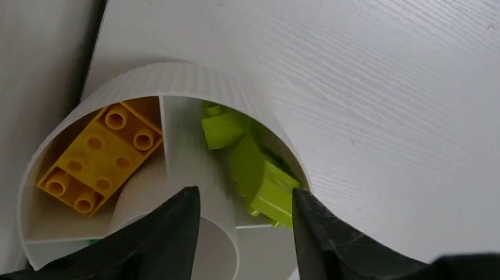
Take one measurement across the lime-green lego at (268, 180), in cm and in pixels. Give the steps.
Physical size ≈ 2.4 cm
Edge pixels: (247, 203), (280, 168)
Apparent size = √((280 - 247)² + (203 - 168)²) = 48 px
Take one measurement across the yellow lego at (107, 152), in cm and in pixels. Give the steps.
Physical size ≈ 3.1 cm
Edge pixels: (83, 130), (131, 173)
Apparent size = √((131 - 83)² + (173 - 130)²) = 64 px
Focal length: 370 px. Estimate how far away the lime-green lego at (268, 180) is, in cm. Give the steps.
Distance from the camera = focal length × physical size / apparent size = 370 × 2.4 / 48 = 18.5 cm
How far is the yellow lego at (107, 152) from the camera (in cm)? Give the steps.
Distance from the camera = focal length × physical size / apparent size = 370 × 3.1 / 64 = 17.9 cm
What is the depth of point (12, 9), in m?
0.211
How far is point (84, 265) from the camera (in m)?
0.073
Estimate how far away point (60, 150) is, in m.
0.180
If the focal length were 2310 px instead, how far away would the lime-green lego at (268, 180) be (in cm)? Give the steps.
Distance from the camera = focal length × physical size / apparent size = 2310 × 2.4 / 48 = 115.5 cm
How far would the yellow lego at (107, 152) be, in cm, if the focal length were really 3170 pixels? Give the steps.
Distance from the camera = focal length × physical size / apparent size = 3170 × 3.1 / 64 = 153.5 cm
